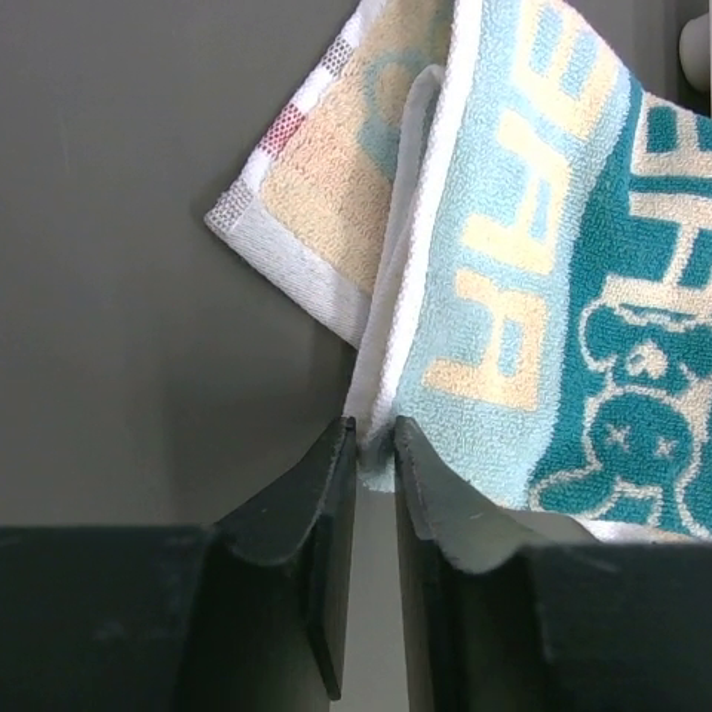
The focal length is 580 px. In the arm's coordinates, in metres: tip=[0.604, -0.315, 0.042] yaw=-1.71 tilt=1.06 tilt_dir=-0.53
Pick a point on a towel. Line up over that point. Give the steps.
Towel: at (574, 273)
Where the gripper would land: (373, 431)
Gap right in the image ≈ 0.064 m
Gap up in the image ≈ 0.046 m
Image right, in the arm's axes = (cos(yaw), sin(yaw)) = (cos(-1.71), sin(-1.71)) = (-0.139, -0.990)
Image up, in the arm's axes = (-sin(yaw), cos(yaw)) = (0.990, -0.139)
Move = gap right × image right + gap up × image up = 0.064 × (-0.139, -0.990) + 0.046 × (0.990, -0.139) = (0.037, -0.070) m
New position = tip + move = (0.604, -0.315) + (0.037, -0.070) = (0.641, -0.385) m
Distance to move = √(0.037² + (-0.070)²) = 0.079 m
Already lined up (within 0.02 m)? 0.079 ≥ 0.02, so no
